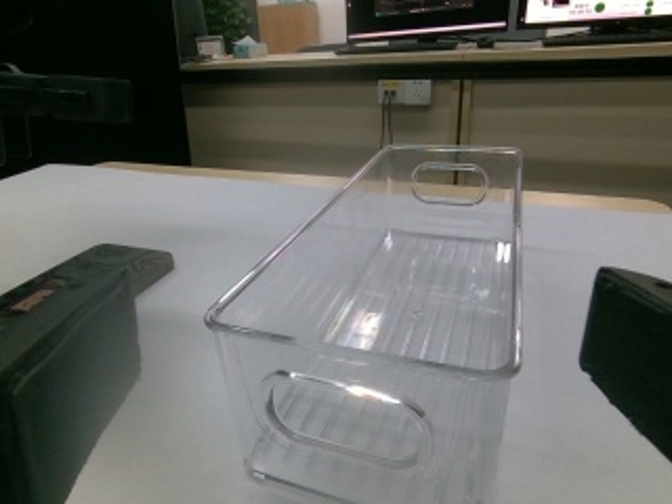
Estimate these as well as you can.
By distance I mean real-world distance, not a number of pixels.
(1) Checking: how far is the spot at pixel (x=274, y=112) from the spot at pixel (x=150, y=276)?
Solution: 145.1 centimeters.
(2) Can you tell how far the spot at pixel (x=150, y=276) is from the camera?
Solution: 32.1 centimeters.
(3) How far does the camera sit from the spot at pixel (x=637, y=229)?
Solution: 36.8 centimeters.
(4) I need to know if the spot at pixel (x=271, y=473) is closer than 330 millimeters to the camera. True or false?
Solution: True.
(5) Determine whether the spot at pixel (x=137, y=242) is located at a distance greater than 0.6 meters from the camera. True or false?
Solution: False.
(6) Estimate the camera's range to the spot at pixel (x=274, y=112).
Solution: 166.8 centimeters.
